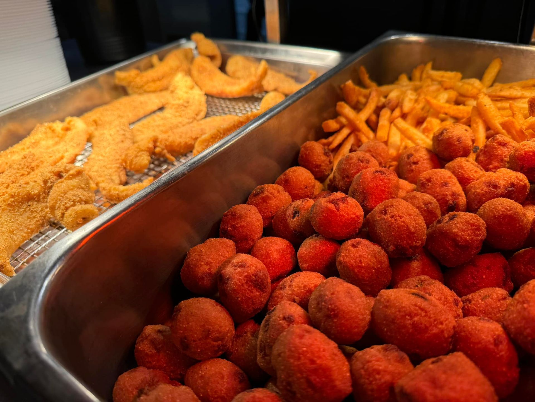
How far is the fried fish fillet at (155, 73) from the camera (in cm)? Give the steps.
Opposite edges: (114, 81), (192, 59)
Real size ~ 13.8 cm
Size in the image = sqrt((192 - 114)**2 + (81 - 59)**2) = 81 px
Focal length ~ 390 px
Depth = focal length * real size / size in the image = 390 * 13.8 / 81 = 66.4 cm
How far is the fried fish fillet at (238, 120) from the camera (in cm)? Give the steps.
Opposite edges: (193, 149), (280, 93)
Real size ~ 13.4 cm
Size in the image = sqrt((280 - 193)**2 + (149 - 93)**2) = 103 px
Depth = focal length * real size / size in the image = 390 * 13.4 / 103 = 50.7 cm
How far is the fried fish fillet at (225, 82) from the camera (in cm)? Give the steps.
Opposite edges: (190, 69), (265, 75)
Real size ~ 12.9 cm
Size in the image = sqrt((265 - 190)**2 + (75 - 69)**2) = 75 px
Depth = focal length * real size / size in the image = 390 * 12.9 / 75 = 67.1 cm
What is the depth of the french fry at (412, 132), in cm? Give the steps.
Opposite edges: (394, 120), (432, 148)
Real size ~ 5.4 cm
Size in the image = sqrt((432 - 394)**2 + (148 - 120)**2) = 47 px
Depth = focal length * real size / size in the image = 390 * 5.4 / 47 = 44.8 cm
